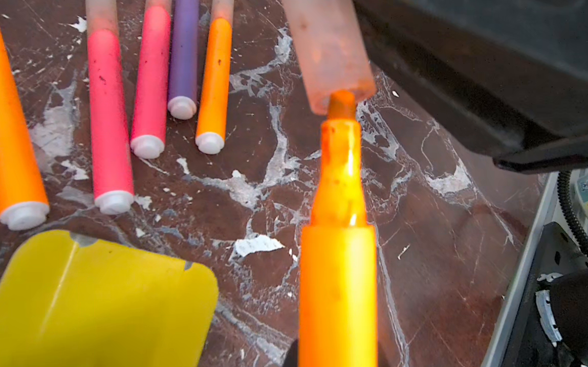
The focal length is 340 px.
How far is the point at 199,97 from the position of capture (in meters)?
0.224

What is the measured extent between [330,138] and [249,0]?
26.5cm

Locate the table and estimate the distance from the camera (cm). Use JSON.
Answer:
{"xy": [433, 283], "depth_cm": 23.6}

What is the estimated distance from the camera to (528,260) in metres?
0.290

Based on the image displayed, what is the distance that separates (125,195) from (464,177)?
275 millimetres

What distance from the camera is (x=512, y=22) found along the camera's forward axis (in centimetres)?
5.6

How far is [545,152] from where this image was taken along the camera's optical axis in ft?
0.257

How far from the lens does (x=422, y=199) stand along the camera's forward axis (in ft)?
0.887

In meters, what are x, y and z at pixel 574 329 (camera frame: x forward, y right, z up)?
(0.228, 0.201, -0.098)

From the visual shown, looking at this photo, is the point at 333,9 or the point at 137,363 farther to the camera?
the point at 137,363

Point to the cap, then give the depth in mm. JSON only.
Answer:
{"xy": [320, 29], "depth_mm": 75}

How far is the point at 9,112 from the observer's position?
0.548 ft

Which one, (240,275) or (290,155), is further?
(290,155)

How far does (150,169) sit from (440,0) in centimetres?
17.0

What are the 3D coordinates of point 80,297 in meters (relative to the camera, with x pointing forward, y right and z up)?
(0.146, -0.080, -0.040)

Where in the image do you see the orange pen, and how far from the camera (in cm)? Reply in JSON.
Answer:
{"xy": [338, 283], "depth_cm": 6.1}

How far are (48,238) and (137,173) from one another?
0.178ft

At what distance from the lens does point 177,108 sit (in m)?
0.204

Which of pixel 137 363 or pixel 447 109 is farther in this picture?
pixel 137 363

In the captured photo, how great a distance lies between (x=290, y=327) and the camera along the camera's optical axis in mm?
186
